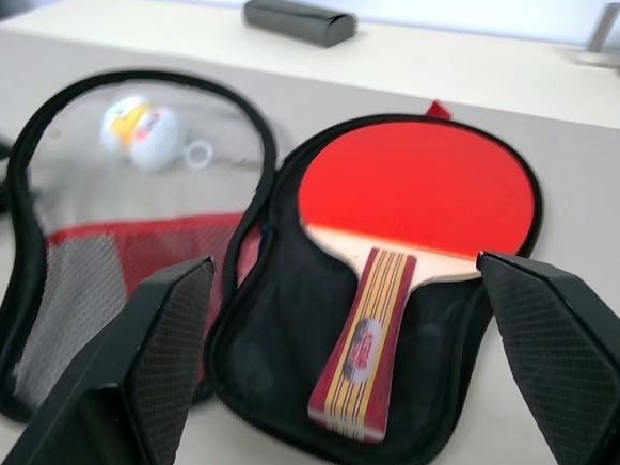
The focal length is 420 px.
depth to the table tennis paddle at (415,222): 26.6 centimetres
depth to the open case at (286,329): 21.5 centimetres
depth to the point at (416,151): 32.6 centimetres
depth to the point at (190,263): 9.7 centimetres
